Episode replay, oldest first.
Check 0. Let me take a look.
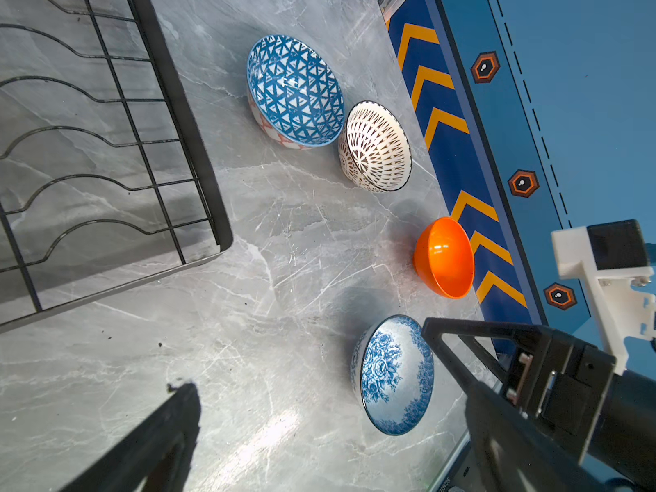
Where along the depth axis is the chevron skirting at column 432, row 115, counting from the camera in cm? 55.1cm.
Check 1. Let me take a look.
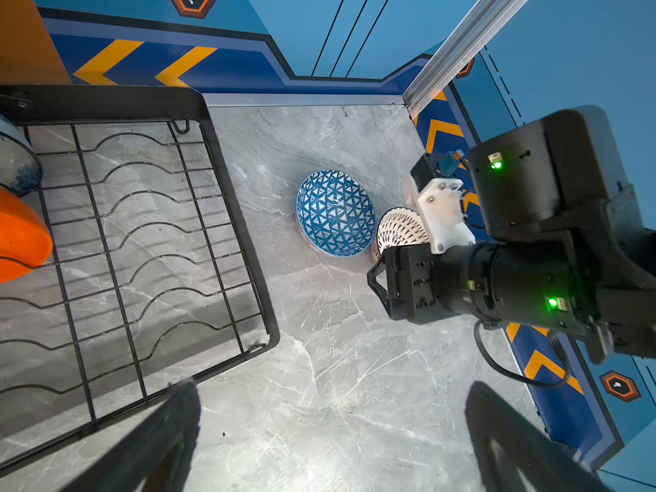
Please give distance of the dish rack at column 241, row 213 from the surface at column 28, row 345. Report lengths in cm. 21.4cm.
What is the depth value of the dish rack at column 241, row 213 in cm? 29.8cm.
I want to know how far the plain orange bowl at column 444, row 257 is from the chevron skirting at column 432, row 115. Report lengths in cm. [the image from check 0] 28.8cm.
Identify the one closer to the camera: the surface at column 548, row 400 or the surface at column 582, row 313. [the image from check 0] The surface at column 548, row 400.
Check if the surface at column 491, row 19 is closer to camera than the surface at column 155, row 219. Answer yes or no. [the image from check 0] No.
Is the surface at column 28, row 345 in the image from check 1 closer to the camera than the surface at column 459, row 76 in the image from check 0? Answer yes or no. Yes.
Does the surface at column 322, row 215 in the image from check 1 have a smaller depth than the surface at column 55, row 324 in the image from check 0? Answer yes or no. No.
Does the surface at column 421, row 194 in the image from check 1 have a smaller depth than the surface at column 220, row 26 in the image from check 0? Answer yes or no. Yes.
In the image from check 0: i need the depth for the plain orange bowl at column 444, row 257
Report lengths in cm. 44.4cm.
